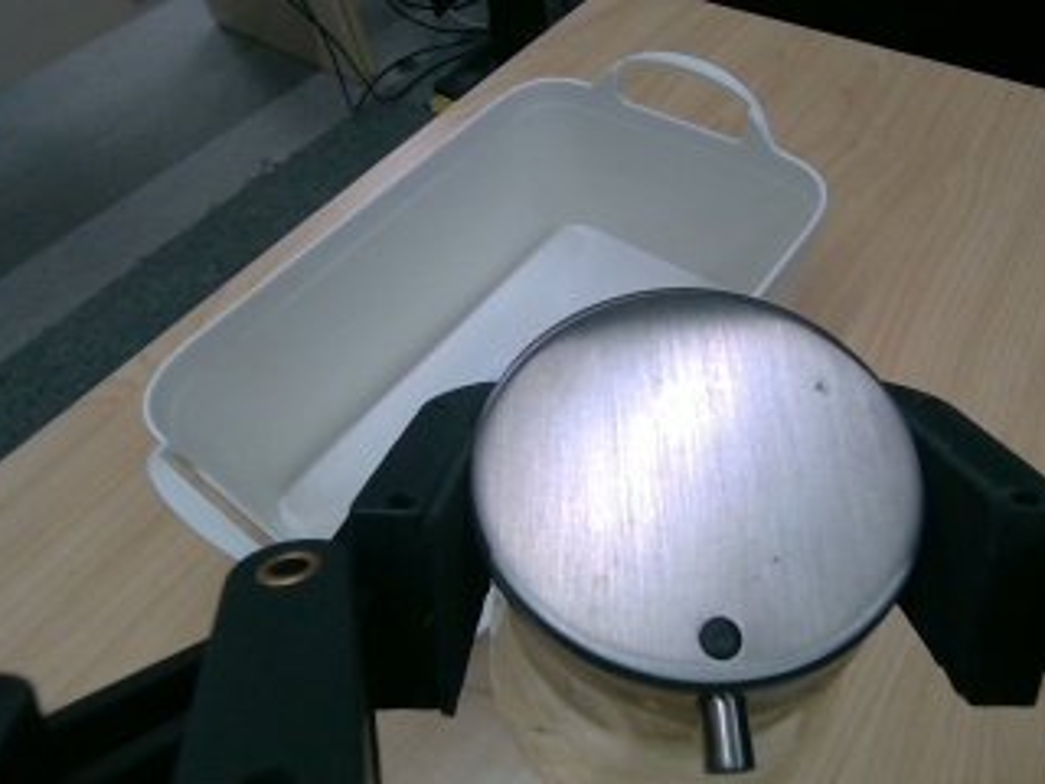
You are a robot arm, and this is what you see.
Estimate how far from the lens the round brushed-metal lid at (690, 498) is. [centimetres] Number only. 7.5
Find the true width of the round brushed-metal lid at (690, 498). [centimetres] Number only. 4.8
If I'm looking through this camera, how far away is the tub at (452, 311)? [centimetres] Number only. 39.2
